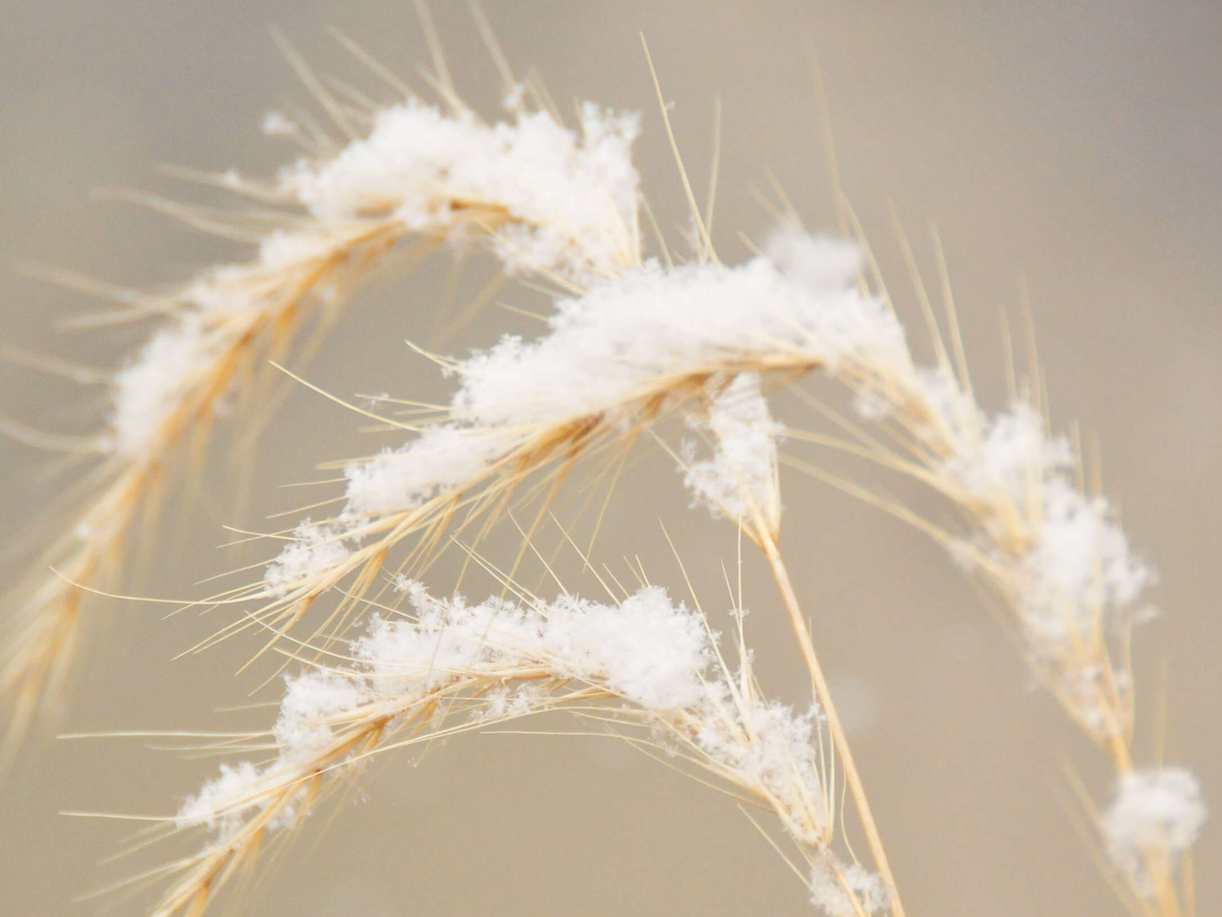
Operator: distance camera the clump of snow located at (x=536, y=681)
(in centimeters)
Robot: Maybe 20.0 centimeters.
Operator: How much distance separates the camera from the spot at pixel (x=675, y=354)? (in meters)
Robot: Estimated at 0.178 meters.
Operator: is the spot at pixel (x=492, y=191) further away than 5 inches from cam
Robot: Yes.
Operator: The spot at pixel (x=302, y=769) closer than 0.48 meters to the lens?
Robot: Yes.
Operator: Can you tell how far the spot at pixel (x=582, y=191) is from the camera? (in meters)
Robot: Estimated at 0.199 meters.
